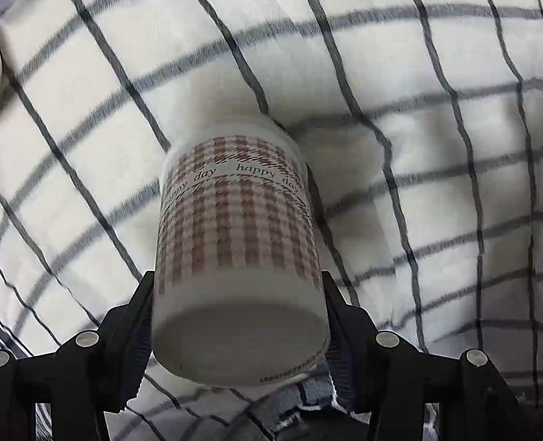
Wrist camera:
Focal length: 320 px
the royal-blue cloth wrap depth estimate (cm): not visible
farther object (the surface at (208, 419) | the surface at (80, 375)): surface at (208, 419)
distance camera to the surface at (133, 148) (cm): 15
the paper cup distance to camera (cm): 9
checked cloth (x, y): (422, 79)
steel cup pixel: not in this picture
